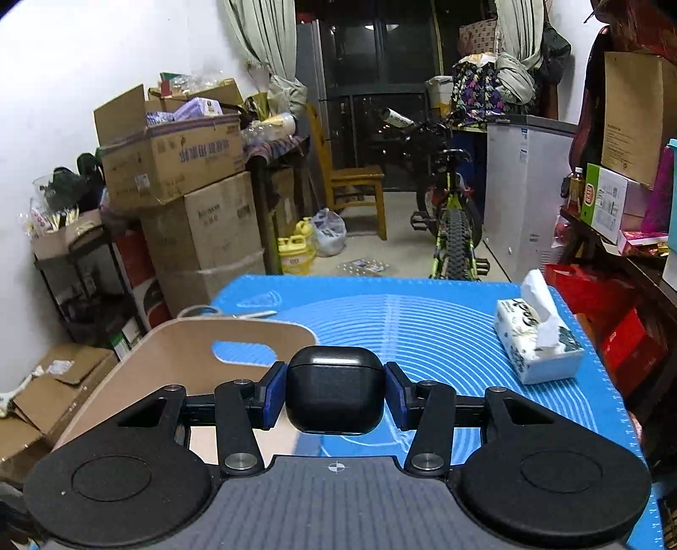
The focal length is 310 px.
**Quick one: point (x=163, y=70) nearer the lens than point (x=253, y=149)? Write 1 for yes and 0 for no.**
0

**Give the depth of point (x=201, y=175) relative to the camera. Use metres. Just the number.**
0.90

**For this photo, is point (x=467, y=169) or point (x=480, y=124) closer to the camera?**
point (x=480, y=124)

**Is point (x=238, y=262) at a shallower depth than point (x=282, y=137)? Write 1 for yes and 0 for no.**
1

**How long would a straight line from point (x=163, y=70) to point (x=480, y=124) be (metres)? Just the number.**
1.95

